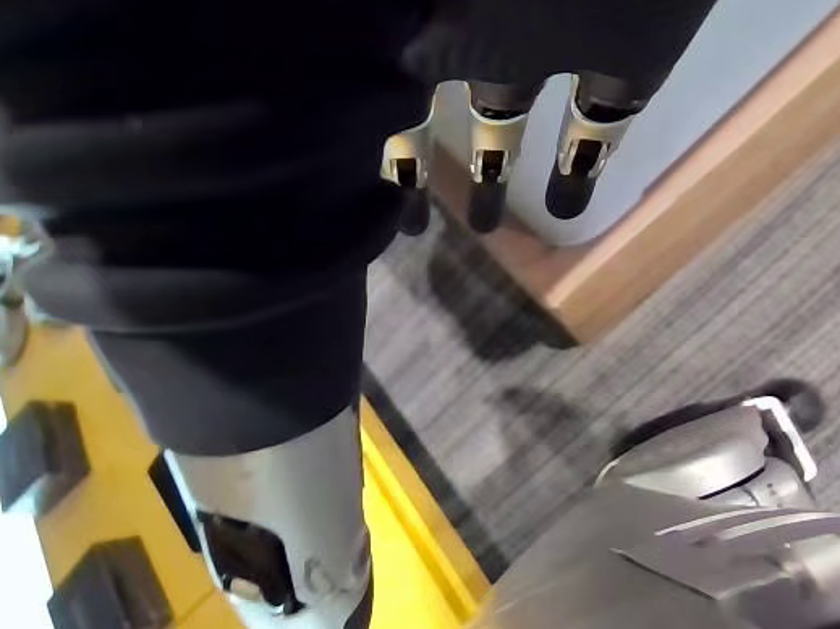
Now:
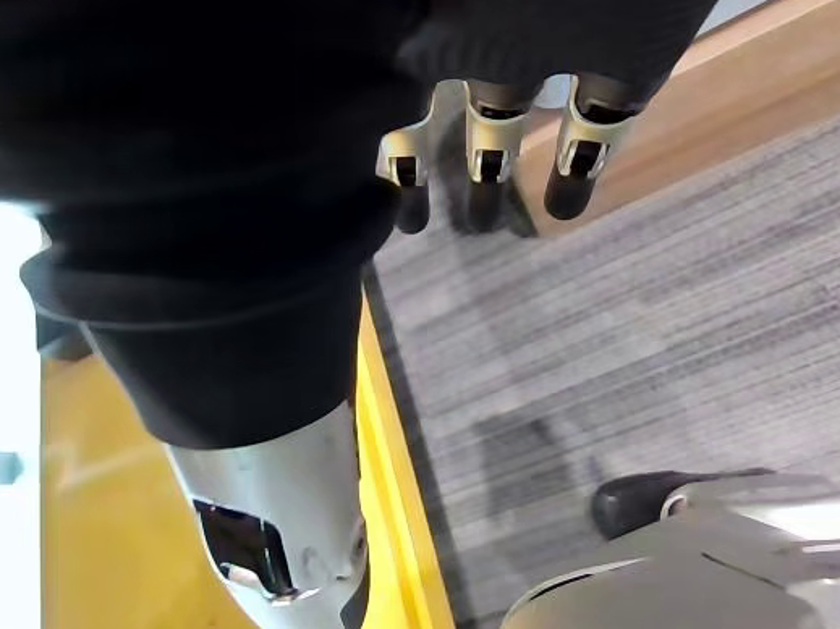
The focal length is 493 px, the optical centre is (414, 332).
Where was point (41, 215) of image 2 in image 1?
on the gripper
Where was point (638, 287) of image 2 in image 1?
[722, 375]
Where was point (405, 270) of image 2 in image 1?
[444, 423]
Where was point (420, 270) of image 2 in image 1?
[461, 419]
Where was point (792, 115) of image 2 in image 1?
[811, 147]
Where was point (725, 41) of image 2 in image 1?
[755, 117]
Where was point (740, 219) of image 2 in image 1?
[802, 269]
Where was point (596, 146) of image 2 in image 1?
on the gripper
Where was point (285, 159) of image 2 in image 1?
on the gripper
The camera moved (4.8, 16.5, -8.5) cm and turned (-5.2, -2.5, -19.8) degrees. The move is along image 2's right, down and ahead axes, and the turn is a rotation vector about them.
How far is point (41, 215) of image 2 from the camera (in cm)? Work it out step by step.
In image 1: it moves with the camera, so can't triangulate
Depth by eye ≈ 4.6 cm
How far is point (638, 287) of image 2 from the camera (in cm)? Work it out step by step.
In image 1: (722, 375)
Lens distortion: small
With the camera's turn undone = (722, 375) rotated by (5.2, 2.5, 19.8) degrees = (722, 438)
Disparity in y = 438 - 287 = 151 px
Pixels from centre = 438 - 332 = 106 px
Depth = (focal length × move down - pixels from centre × move ahead) / disparity = (493 × 16.5 - 106 × (-8.5)) / 151 = (8134.5 - (-901)) / 151 = 9035.5 / 151 = 59.8 cm
